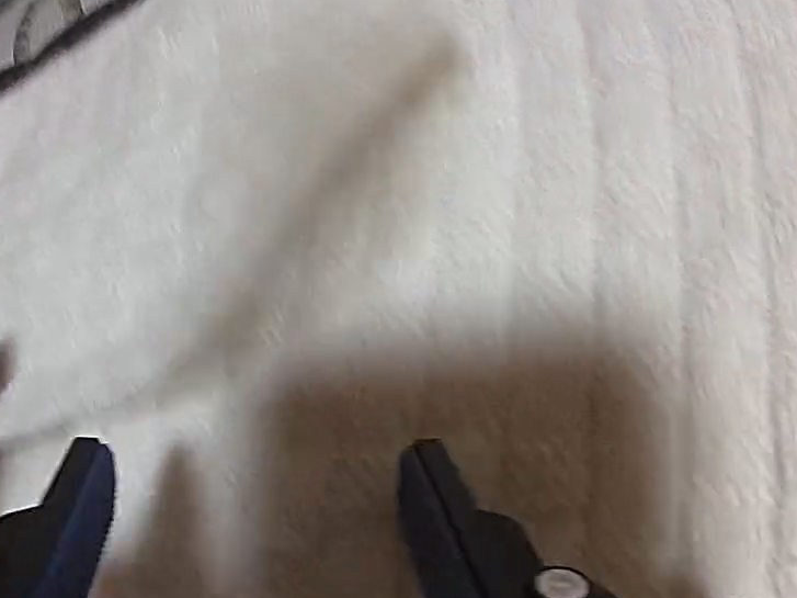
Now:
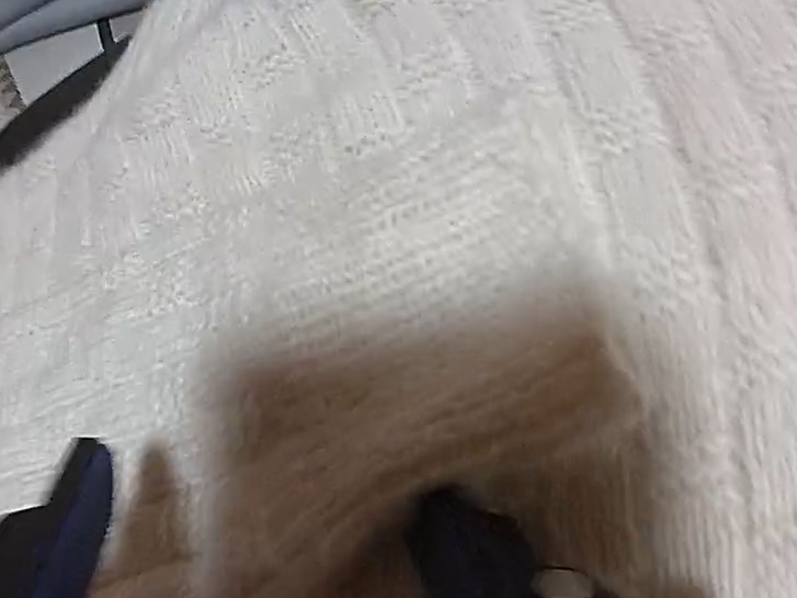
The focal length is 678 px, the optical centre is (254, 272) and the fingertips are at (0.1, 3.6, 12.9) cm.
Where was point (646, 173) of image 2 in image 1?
[558, 78]
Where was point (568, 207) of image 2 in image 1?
[499, 102]
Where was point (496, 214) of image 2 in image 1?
[440, 100]
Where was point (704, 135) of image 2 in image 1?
[611, 52]
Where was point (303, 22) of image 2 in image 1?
out of view
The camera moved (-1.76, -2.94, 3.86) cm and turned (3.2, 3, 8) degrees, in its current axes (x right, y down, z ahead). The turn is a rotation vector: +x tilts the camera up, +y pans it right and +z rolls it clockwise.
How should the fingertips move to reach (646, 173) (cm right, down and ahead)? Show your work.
In image 1: (558, 78)
Lens distortion: too large to triangulate
Depth by eye ≈ 11.6 cm
Right of the camera ≈ 7.7 cm
Down from the camera ≈ -1.9 cm
From the fingertips = (right, down, depth) - fingertips = (7.7, -1.9, 11.6) - (0.1, 3.6, 12.9) = (7.6, -5.5, -1.3) cm
Would closing now pinch that exact spot? no
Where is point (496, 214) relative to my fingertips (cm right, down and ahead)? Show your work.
In image 1: (440, 100)
Lens distortion: small
With the camera's turn undone = (440, 100) rotated by (-3.2, -3, -8) degrees = (378, 120)
Parallax in x = 378 - 496 = -118 px
Pixels from centre = 378 - 254 = 124 px
Depth = (focal length · move right - pixels from centre · move ahead) / parallax = (678 · (-1.76) - 124 · 3.86) / (-118) = (-1193.28 - 478.64) / (-118) = -1671.92 / (-118) = 14.2 cm
Right of the camera ≈ 5.3 cm
Down from the camera ≈ -1.3 cm
From the fingertips = (right, down, depth) - fingertips = (5.3, -1.3, 14.2) - (0.1, 3.6, 12.9) = (5.2, -4.9, 1.3) cm
Would closing now pinch that exact spot? no
